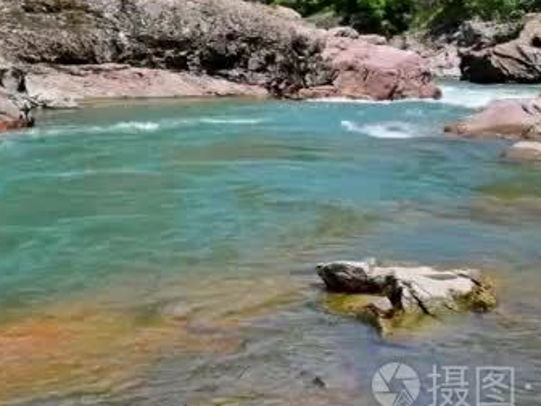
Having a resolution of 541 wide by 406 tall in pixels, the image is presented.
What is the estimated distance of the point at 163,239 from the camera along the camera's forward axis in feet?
38.7

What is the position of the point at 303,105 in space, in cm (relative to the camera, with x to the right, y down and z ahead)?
(111, -328, 3187)

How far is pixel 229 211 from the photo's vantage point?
1361 cm

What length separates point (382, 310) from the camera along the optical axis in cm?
836

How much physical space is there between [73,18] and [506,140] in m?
18.6

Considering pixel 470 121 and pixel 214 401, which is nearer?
pixel 214 401

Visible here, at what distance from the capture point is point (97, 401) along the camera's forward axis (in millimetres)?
6597

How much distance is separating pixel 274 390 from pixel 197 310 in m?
2.14

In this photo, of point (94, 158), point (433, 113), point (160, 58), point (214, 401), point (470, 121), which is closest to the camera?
point (214, 401)

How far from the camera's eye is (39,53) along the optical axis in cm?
3323

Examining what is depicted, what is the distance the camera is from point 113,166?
58.3 ft

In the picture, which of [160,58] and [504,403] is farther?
[160,58]

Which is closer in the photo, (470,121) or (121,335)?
(121,335)

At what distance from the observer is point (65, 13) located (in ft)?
114

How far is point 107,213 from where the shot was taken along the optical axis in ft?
43.9

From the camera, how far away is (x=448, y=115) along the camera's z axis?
29.2 meters

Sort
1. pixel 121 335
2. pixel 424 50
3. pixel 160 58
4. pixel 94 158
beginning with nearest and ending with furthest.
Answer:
pixel 121 335, pixel 94 158, pixel 160 58, pixel 424 50

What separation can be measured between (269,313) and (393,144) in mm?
13553

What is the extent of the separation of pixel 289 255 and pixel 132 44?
2578 cm

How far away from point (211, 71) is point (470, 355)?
3054 centimetres

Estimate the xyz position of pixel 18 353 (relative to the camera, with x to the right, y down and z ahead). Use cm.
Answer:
(-201, 120, 754)

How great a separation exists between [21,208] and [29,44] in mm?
20897

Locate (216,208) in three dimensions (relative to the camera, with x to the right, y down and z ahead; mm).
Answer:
(-788, 82, 13832)
